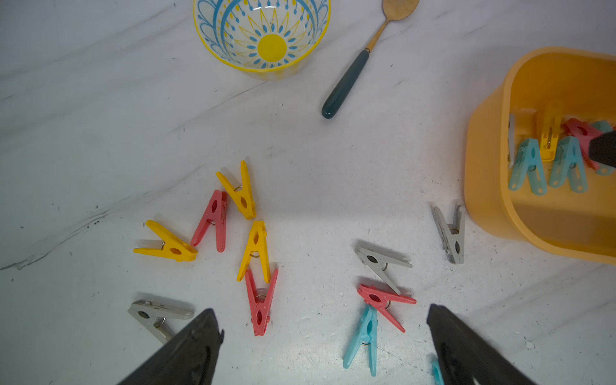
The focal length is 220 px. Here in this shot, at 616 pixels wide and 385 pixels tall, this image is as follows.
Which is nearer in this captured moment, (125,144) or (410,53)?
(125,144)

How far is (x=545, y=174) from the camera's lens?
229mm

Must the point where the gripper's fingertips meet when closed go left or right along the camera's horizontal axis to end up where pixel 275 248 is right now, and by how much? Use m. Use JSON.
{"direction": "left", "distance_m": 0.040}

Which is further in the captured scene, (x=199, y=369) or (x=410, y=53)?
(x=410, y=53)

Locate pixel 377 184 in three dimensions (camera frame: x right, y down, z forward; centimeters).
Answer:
(6.4, -0.8, 22.6)

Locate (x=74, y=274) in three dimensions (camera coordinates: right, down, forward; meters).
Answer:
(-0.231, 0.073, 0.206)

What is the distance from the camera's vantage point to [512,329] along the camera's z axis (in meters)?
0.214

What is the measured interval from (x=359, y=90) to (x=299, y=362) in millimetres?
266

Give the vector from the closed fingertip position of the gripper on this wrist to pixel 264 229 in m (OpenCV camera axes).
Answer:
(-0.051, -0.017, 0.117)

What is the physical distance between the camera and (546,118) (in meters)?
0.229

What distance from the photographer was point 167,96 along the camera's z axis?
0.753 ft

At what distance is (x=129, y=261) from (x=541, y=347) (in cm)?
41.3

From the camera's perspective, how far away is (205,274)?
210 millimetres

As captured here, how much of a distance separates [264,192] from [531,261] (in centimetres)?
28.2

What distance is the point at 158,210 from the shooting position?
21.5cm

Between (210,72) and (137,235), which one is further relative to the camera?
(210,72)

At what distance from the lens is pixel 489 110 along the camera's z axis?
19.4 cm

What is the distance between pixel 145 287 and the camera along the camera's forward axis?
0.207m

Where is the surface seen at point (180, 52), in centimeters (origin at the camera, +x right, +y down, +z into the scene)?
(-14.9, -14.4, 23.6)

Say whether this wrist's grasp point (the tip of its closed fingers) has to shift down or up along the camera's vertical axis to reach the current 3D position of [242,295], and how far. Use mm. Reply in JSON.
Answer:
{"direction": "down", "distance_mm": 43}

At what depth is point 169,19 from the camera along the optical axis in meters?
0.240

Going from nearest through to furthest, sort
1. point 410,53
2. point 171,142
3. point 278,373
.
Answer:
point 278,373 < point 171,142 < point 410,53

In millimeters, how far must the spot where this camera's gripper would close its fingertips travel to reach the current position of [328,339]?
139

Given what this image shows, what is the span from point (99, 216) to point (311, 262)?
214 millimetres

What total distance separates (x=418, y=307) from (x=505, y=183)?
130 millimetres

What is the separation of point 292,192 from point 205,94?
0.450 ft

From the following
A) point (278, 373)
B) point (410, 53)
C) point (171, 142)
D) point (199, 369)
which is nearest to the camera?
point (199, 369)
